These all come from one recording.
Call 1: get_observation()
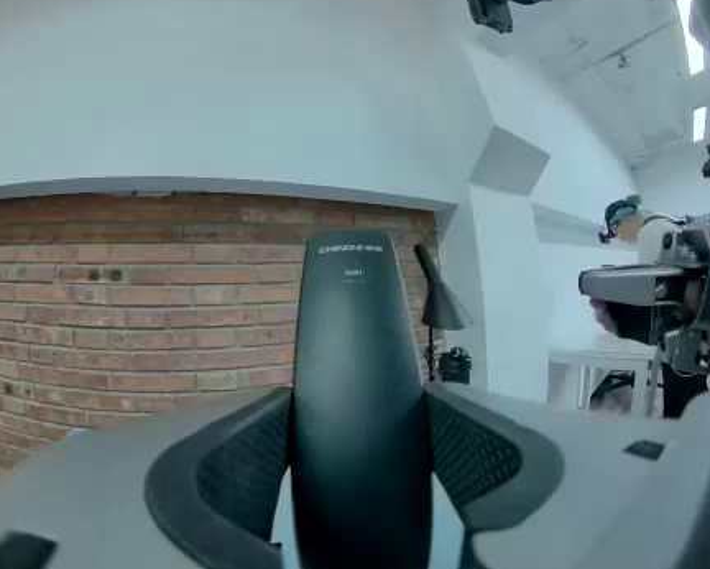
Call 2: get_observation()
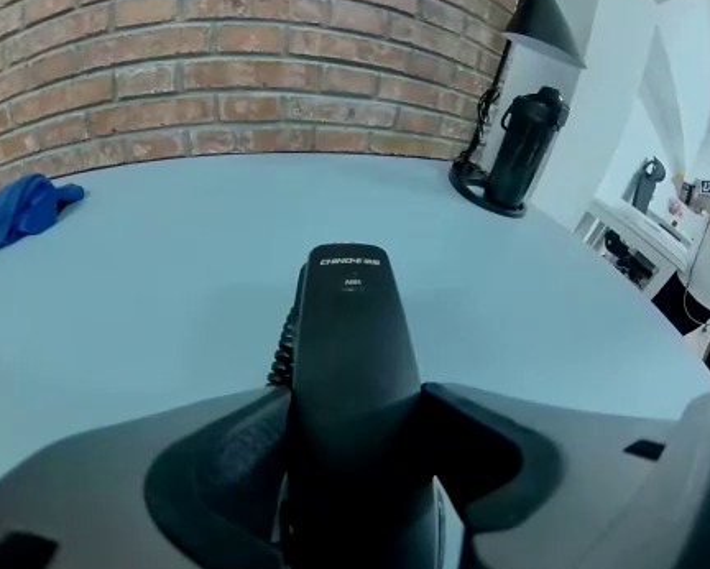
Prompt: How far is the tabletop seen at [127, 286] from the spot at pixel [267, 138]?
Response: 14.5 in

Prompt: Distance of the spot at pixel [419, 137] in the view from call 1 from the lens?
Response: 30.6 in

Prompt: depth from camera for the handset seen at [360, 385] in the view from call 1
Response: 4.0 in

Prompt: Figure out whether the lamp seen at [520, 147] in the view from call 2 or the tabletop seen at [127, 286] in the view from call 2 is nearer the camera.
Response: the tabletop

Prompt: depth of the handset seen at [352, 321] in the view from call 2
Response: 4.0 in

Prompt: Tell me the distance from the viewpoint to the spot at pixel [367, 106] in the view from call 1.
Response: 27.2 in

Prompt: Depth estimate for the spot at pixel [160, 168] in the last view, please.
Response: 13.2 in

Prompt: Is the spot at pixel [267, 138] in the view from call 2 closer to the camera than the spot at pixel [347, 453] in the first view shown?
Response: no

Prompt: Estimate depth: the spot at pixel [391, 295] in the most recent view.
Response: 4.2 in

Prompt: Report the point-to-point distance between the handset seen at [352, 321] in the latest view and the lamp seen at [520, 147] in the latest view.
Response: 16.2 in

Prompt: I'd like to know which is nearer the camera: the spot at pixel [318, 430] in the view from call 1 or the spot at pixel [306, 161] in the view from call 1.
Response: the spot at pixel [318, 430] in the view from call 1

